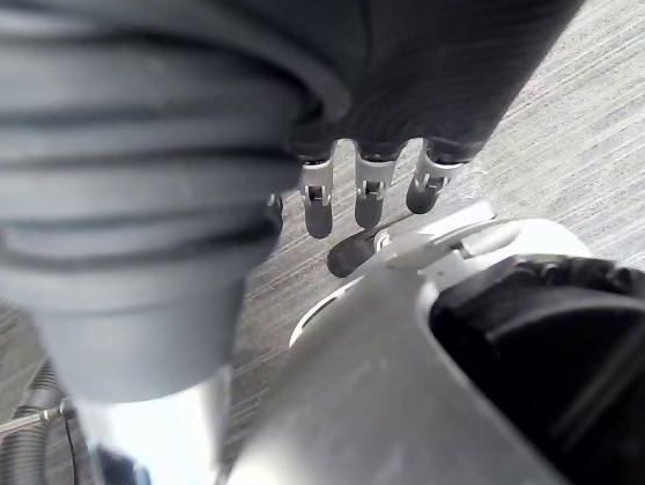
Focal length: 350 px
Measured from the camera, is pixel (456, 299) farther than pixel (304, 431)? (Y/N)
Answer:
Y.
Which is closest to the camera between pixel (414, 225) and pixel (403, 323)? Tell me briefly.
Answer:
Should be pixel (403, 323).
Distance between pixel (308, 388) and pixel (414, 225) please
Tell me briefly.
Answer:
Around 19.5 in, point to point.
Find the distance between pixel (403, 323) and pixel (456, 299). Tell me briefly.
Answer:
approx 0.6 in
